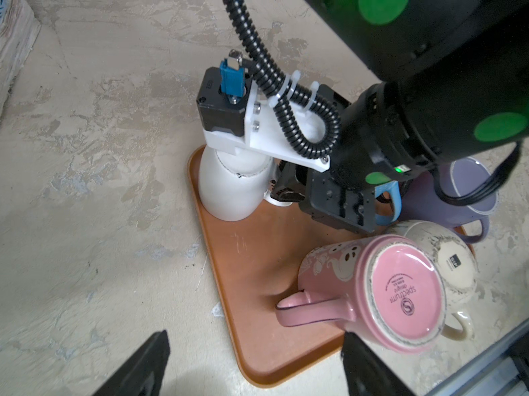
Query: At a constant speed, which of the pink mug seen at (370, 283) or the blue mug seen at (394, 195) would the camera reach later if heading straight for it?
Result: The blue mug.
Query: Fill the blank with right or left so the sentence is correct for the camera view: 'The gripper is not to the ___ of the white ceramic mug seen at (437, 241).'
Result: Right.
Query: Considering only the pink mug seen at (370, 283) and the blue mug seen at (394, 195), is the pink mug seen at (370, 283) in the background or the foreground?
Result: The foreground.
